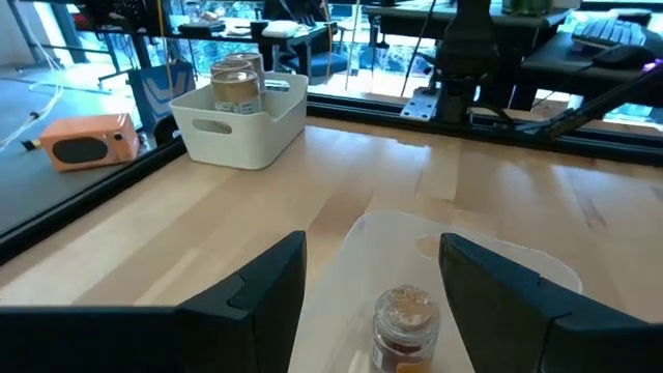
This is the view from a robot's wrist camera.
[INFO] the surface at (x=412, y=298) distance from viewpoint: 20.1cm.
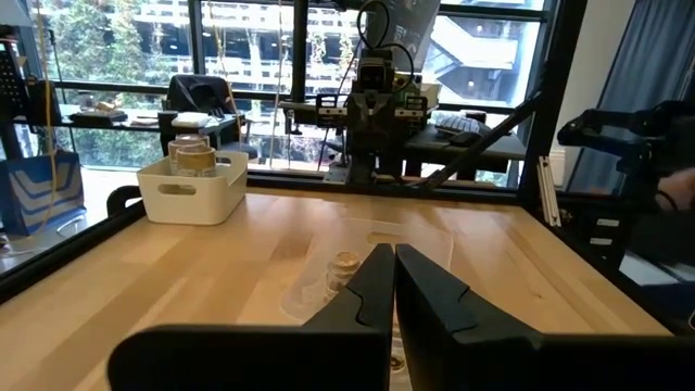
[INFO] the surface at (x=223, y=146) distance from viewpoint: 260.3cm.
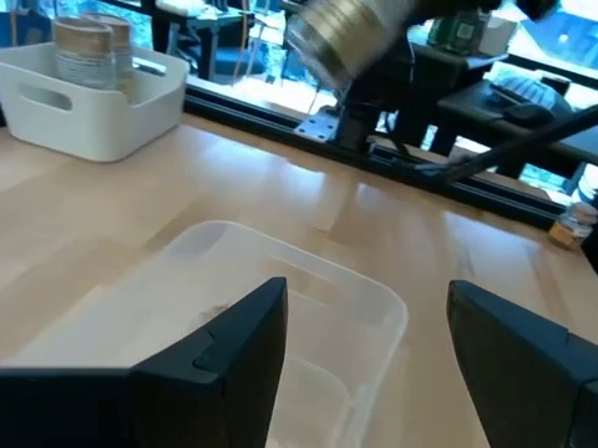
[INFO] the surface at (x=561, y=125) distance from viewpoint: 48.0cm.
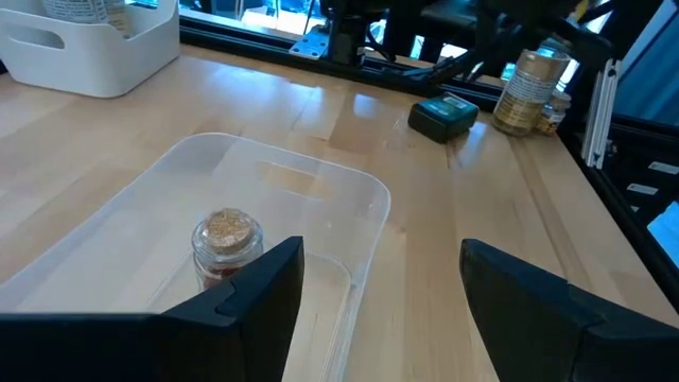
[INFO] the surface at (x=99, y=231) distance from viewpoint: 25.1cm.
